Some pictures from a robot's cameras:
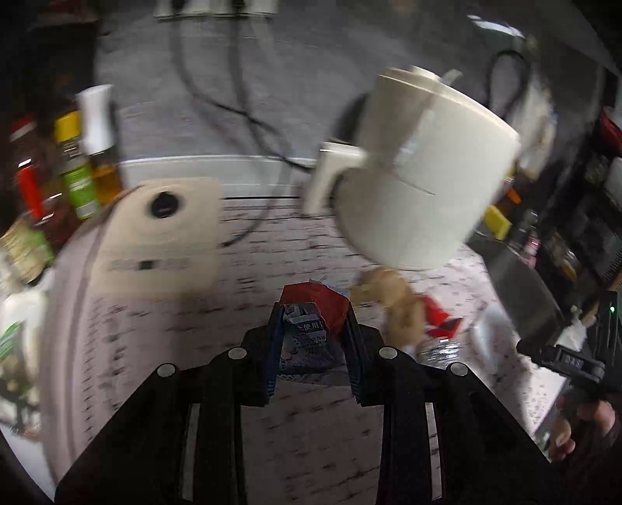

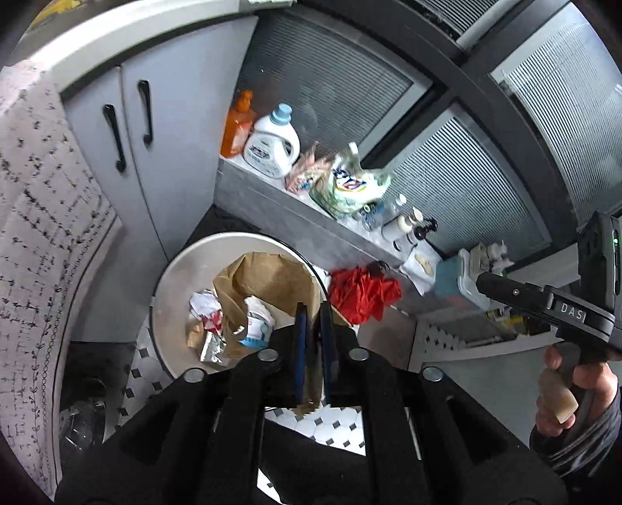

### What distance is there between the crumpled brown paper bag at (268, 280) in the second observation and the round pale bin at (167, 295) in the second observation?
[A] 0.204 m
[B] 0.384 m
A

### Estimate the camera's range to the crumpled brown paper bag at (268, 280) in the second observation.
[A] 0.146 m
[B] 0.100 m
A

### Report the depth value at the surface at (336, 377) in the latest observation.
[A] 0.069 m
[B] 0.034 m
A

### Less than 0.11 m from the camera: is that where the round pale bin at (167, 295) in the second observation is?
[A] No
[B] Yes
A

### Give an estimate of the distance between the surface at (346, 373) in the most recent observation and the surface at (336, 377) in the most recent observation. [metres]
0.004 m.

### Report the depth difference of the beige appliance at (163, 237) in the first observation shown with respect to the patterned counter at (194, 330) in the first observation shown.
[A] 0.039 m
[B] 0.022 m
A

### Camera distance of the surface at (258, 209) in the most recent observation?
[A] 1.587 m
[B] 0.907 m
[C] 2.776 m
B

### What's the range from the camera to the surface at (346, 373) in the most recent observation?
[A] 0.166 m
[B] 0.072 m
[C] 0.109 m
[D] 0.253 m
B

